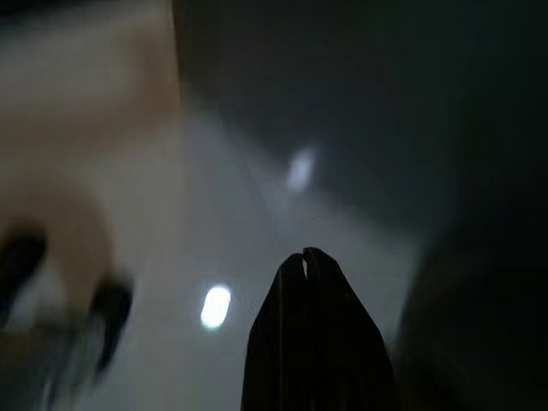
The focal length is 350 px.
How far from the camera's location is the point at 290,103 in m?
0.846

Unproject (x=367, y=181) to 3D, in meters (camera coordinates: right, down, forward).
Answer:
(0.236, -0.052, 0.864)

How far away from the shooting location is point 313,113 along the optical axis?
0.849 m

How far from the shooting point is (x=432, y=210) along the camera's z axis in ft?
2.816

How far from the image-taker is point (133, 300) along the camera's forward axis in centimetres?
81.8

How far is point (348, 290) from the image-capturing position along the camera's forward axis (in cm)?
9.0

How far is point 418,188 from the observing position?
0.858 metres

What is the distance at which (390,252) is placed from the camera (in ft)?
2.871

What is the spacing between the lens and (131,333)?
2.612 ft

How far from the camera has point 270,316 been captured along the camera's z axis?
82 millimetres

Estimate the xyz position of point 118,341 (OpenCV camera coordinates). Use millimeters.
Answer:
(-321, 289, 714)
